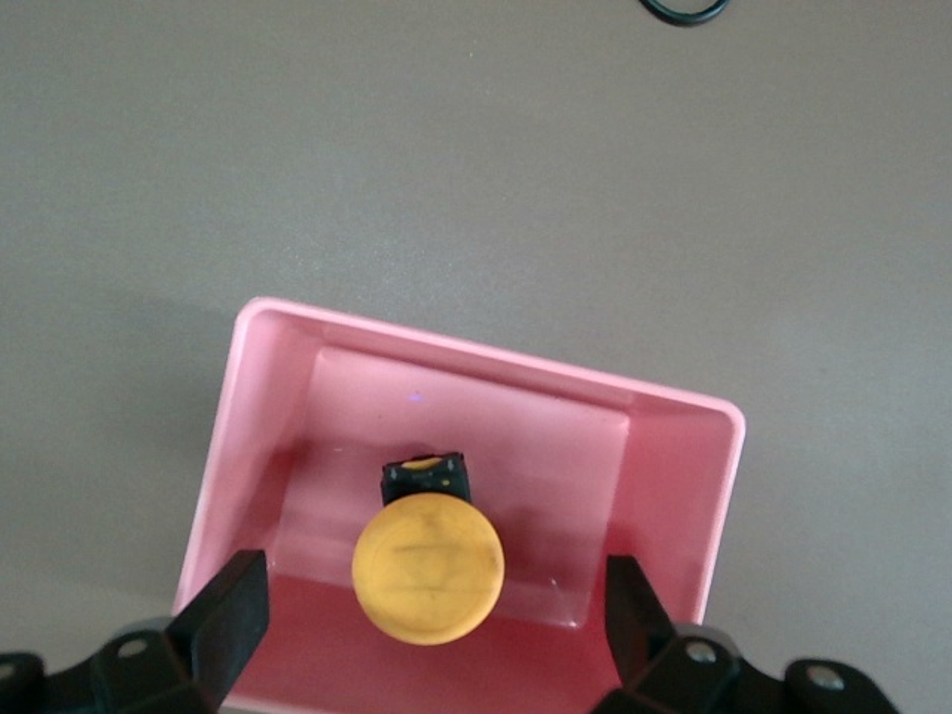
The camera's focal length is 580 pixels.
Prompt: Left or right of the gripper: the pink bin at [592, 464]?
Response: right

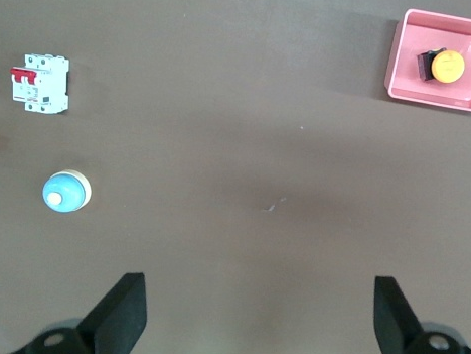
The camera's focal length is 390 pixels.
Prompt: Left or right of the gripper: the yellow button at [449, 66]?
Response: right

